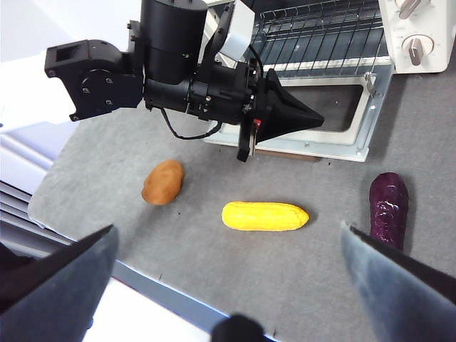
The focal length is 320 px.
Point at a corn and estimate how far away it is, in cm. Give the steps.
Position in the image: (268, 216)
Opposite edges: (221, 215), (308, 217)
Size in pixels = sqrt((308 - 221)^2 + (217 - 215)^2) = 87 px
True size ≈ 13.0 cm
Depth = focal length * true size / size in pixels = 320 * 13.0 / 87 = 47.8 cm
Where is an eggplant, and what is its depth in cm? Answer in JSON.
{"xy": [388, 195], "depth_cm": 38.3}
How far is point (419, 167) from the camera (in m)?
0.42
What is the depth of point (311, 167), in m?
0.50
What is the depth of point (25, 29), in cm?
132.9
